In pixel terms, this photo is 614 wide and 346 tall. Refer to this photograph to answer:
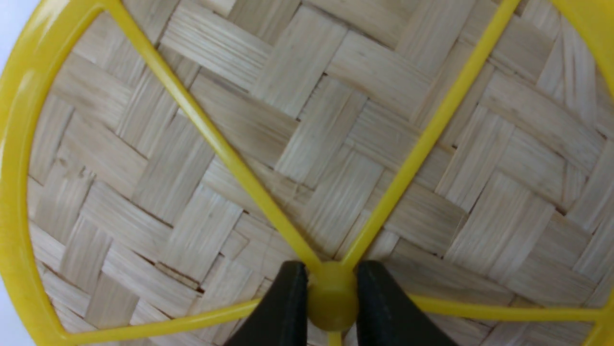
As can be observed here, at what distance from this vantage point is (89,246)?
5.02 inches

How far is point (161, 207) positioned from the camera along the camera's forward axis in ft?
0.407

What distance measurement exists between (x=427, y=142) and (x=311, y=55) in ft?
0.127

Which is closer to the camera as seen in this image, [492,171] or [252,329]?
[252,329]

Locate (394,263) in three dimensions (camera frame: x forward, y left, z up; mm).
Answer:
(122, -24, -24)

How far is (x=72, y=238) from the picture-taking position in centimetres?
12.7

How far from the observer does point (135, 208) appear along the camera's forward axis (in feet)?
0.410

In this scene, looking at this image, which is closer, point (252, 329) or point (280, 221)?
point (252, 329)

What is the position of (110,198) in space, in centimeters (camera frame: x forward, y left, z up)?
(12.5, 5.6, -0.6)

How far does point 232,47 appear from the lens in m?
0.115

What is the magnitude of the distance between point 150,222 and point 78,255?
0.024 meters

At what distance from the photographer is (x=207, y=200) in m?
0.123

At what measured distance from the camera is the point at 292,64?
11.5 centimetres

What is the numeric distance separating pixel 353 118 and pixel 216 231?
5.0 centimetres

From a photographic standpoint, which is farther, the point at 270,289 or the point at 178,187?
the point at 178,187

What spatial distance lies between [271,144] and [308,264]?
0.034 metres

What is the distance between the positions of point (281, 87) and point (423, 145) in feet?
0.135

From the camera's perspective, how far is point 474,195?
0.118 meters

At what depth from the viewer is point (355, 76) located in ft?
0.378

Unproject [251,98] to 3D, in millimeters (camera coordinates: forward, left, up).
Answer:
(117, 15, 21)
